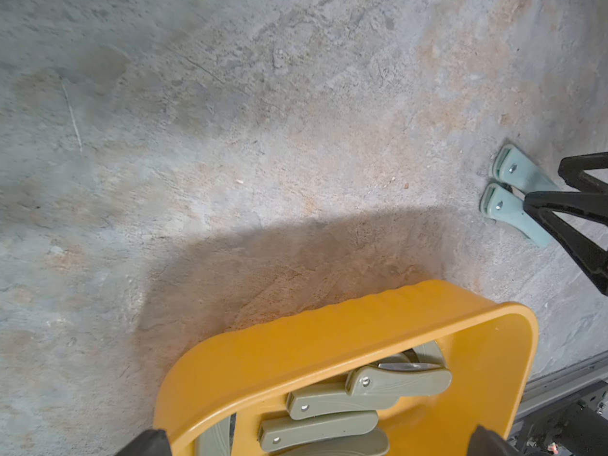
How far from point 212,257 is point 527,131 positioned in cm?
23.4

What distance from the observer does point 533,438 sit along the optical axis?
15.39 inches

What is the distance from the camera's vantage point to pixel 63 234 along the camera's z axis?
14.0 cm

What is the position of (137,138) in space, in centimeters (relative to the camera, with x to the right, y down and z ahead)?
(-6.8, -3.4, 14.1)

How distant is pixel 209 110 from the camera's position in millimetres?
149

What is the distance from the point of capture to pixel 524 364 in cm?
20.5

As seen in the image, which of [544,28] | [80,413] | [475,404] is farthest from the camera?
[475,404]

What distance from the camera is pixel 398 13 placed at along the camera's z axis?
6.75 inches

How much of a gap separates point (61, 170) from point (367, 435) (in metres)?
0.248

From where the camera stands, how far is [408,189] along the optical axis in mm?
205

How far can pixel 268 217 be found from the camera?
0.173 meters

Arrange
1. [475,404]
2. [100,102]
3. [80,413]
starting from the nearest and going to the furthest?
[100,102]
[80,413]
[475,404]

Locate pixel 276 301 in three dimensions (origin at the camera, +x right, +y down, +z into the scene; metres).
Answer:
(-0.016, 0.042, 0.190)

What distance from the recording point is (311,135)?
0.171m

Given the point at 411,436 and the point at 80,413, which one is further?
the point at 411,436

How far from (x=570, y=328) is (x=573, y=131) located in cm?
23.9

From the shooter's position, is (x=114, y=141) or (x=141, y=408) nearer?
(x=114, y=141)

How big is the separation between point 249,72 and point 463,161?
0.489ft

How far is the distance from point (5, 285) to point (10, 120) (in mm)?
61

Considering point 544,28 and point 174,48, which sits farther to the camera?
point 544,28

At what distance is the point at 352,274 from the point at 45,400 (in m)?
0.169

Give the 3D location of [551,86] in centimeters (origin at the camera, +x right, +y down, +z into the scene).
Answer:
(17.7, -9.4, 23.0)

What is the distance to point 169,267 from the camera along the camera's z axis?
160 millimetres
